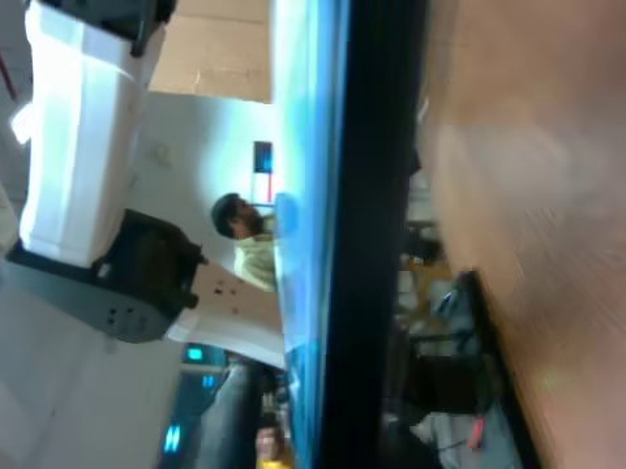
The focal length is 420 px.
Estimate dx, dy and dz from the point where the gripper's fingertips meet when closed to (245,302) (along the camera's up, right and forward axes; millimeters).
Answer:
(-26, -57, 277)

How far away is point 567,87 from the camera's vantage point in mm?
394

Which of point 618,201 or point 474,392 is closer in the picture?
point 618,201

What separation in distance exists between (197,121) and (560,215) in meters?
3.399

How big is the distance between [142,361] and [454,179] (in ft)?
11.346

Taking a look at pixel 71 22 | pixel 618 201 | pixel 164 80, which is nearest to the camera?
pixel 71 22

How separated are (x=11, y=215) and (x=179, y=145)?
5.409ft

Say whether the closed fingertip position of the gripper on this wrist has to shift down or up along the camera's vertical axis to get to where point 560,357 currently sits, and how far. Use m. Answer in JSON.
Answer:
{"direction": "down", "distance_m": 0.074}

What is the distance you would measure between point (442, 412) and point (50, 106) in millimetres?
450

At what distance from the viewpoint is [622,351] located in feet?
1.011

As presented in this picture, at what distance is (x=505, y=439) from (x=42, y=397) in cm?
348.5

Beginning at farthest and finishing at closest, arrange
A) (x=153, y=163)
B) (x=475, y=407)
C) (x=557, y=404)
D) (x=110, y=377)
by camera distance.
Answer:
1. (x=153, y=163)
2. (x=110, y=377)
3. (x=475, y=407)
4. (x=557, y=404)

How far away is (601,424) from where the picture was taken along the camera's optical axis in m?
0.321

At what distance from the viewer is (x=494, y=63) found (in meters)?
0.542

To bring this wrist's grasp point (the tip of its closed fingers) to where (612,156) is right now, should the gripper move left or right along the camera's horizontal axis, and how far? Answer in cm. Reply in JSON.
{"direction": "right", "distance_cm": 23.8}

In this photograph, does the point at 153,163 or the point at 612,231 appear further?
the point at 153,163

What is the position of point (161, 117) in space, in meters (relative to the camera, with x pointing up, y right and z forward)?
(0.971, -1.264, 3.460)

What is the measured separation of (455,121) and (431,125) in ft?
0.368

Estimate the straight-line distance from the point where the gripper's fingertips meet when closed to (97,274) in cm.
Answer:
27.1

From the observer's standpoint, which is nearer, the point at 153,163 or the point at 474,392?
the point at 474,392

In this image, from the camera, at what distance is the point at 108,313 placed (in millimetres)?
322

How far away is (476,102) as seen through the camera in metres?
0.590

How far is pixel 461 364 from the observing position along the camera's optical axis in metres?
0.468

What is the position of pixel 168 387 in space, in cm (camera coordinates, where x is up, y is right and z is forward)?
(-126.6, -119.2, 345.0)

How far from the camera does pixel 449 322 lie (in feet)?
1.826

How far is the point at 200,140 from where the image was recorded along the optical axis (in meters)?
3.508

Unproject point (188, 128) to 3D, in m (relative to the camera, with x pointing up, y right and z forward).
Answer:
(0.887, -1.039, 3.481)
